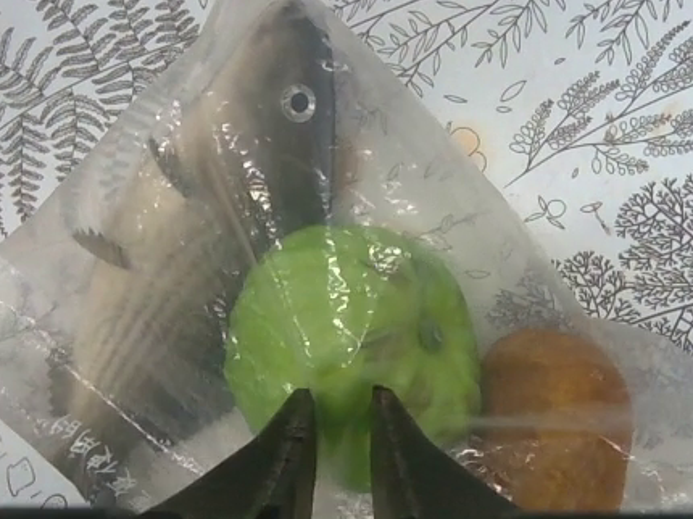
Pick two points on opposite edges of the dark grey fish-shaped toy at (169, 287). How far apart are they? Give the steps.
True span ≈ 15.1 cm
Edge pixels: (93, 436), (310, 17)
Span in pixels = √((310 - 93)² + (436 - 17)²) = 472 px
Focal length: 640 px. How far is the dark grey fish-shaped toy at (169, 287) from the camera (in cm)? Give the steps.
Distance from the camera = focal length · true span / span in pixels = 640 · 15.1 / 472 = 20.5 cm
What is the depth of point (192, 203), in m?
0.21
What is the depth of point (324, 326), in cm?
16.2
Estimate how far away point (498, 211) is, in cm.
20.6
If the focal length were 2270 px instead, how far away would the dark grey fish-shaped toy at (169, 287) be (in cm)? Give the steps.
Distance from the camera = focal length · true span / span in pixels = 2270 · 15.1 / 472 = 72.6 cm
